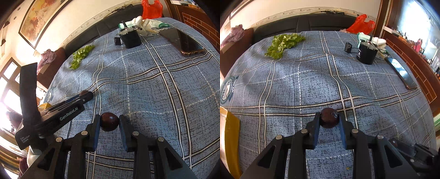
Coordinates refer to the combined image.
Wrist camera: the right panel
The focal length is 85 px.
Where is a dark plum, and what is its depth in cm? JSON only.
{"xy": [329, 119], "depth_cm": 10.5}
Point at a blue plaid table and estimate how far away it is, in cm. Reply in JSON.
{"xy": [309, 82], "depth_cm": 15.1}
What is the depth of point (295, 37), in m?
0.243
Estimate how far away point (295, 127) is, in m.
0.110
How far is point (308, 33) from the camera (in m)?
0.329
